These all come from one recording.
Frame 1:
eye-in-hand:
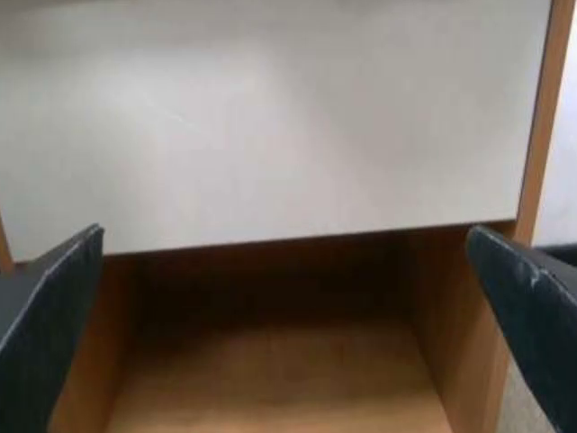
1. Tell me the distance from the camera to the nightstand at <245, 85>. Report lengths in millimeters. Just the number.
264
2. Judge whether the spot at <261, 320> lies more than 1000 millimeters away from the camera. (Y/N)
N
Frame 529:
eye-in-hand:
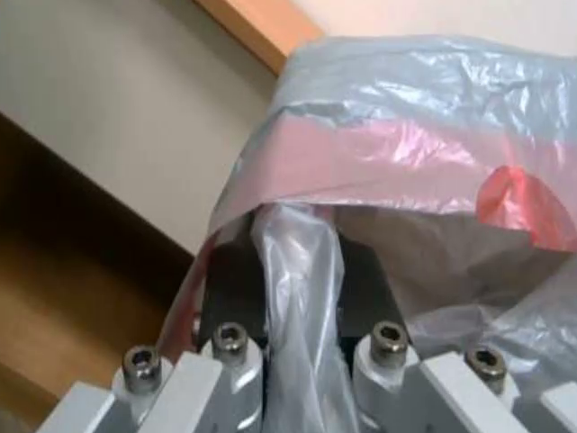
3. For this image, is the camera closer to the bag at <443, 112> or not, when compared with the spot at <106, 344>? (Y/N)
Y
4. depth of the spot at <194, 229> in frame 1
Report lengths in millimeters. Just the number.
296
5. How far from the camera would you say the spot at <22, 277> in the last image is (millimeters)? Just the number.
510
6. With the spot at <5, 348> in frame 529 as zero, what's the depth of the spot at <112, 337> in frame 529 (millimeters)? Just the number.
104
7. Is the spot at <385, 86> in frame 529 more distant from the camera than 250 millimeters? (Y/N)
N
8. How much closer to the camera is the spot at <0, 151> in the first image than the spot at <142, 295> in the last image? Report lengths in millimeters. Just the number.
361
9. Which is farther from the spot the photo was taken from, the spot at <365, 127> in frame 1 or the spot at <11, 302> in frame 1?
spot at <365, 127> in frame 1
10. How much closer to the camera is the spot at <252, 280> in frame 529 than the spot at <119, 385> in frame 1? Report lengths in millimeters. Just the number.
385
